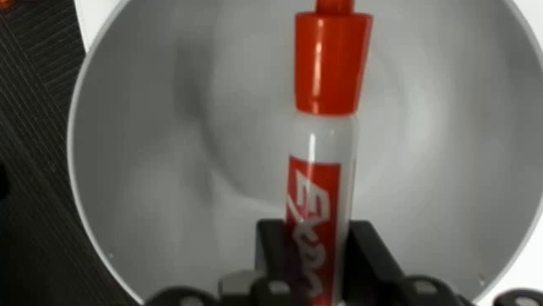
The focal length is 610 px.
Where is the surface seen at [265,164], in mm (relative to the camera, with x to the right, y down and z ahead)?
(-3, 6, 292)

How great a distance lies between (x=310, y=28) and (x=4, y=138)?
101.4 cm

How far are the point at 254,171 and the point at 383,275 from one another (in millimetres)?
158

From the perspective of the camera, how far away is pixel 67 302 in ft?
3.862

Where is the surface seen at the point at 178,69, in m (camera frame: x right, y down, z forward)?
(-0.040, -0.035, 0.258)

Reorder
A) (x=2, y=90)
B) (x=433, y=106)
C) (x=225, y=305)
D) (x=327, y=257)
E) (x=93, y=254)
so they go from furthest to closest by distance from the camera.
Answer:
(x=93, y=254) → (x=2, y=90) → (x=433, y=106) → (x=327, y=257) → (x=225, y=305)

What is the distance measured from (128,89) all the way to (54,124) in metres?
0.859

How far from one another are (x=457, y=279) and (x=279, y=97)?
0.107m

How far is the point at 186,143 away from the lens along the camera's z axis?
279 mm

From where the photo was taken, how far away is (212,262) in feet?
0.911

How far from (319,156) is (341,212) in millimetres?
16

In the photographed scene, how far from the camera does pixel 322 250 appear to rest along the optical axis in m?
0.158

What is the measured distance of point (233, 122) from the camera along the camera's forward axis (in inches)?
11.17

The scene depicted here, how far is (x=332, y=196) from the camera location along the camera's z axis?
0.508ft

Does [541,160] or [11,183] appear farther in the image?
[11,183]

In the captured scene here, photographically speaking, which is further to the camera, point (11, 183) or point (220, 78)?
point (11, 183)

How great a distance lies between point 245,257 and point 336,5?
0.538 feet

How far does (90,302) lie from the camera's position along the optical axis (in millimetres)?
1178

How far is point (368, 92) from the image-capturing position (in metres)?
0.278

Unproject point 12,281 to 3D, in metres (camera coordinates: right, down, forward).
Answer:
(-0.514, 0.254, 1.154)

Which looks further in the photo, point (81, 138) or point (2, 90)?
point (2, 90)

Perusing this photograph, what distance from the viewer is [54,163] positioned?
1.060m

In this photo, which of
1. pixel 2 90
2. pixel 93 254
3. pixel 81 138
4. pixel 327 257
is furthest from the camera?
pixel 93 254
